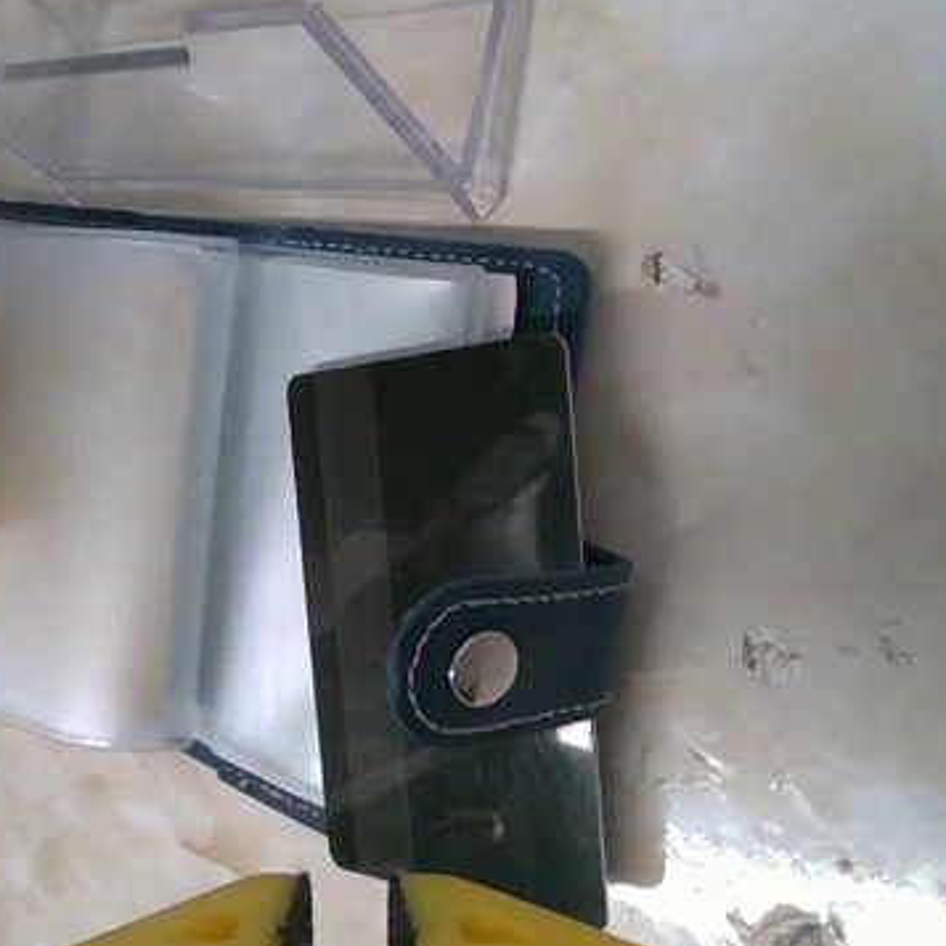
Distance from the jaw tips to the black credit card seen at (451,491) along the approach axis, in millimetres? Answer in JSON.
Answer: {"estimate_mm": 76}
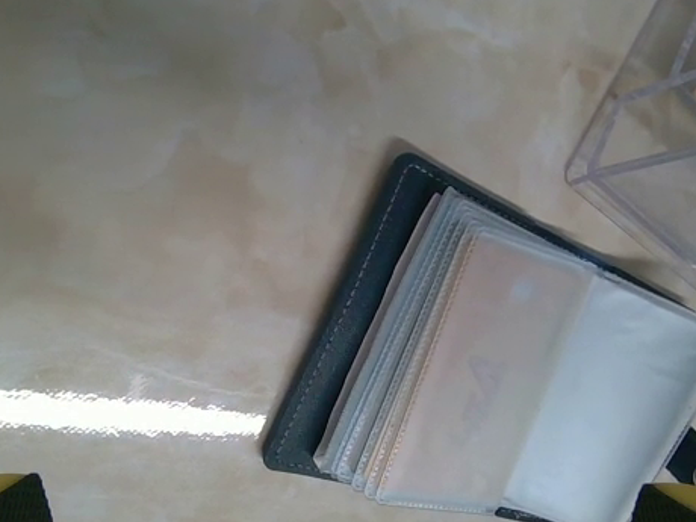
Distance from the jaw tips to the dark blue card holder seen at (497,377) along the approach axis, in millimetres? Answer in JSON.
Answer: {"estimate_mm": 97}
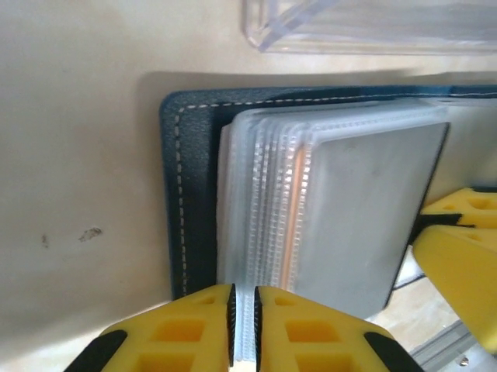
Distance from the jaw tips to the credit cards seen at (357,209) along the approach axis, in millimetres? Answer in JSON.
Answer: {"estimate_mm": 15}
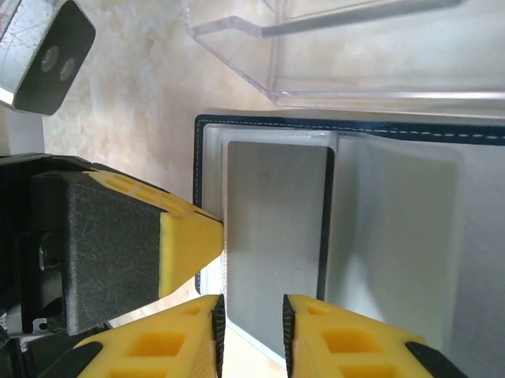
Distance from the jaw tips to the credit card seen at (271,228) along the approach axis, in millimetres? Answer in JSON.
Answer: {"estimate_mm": 49}
